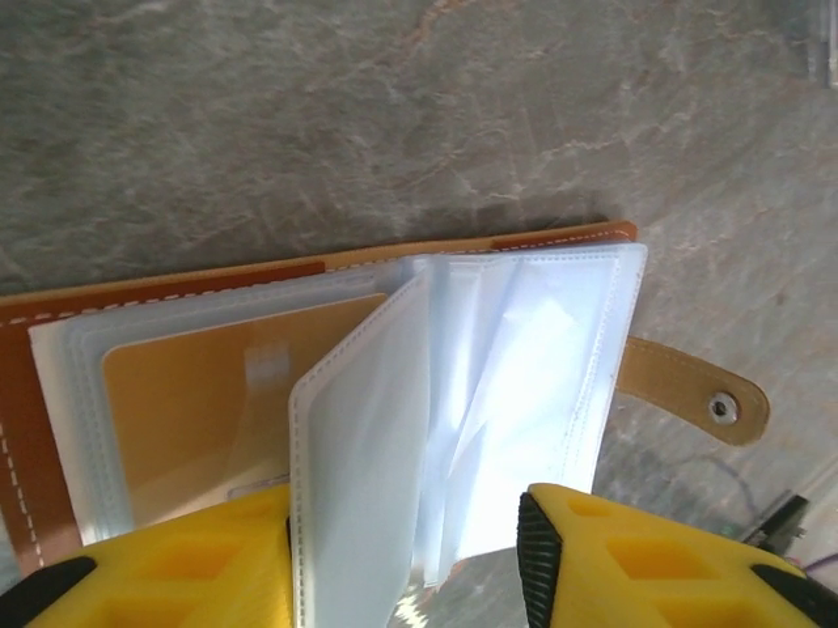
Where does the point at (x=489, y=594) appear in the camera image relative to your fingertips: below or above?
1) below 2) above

1

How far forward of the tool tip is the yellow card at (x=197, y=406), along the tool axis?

0.5 centimeters

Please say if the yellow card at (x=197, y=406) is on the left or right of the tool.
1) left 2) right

1

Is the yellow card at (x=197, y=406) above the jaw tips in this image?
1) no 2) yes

2

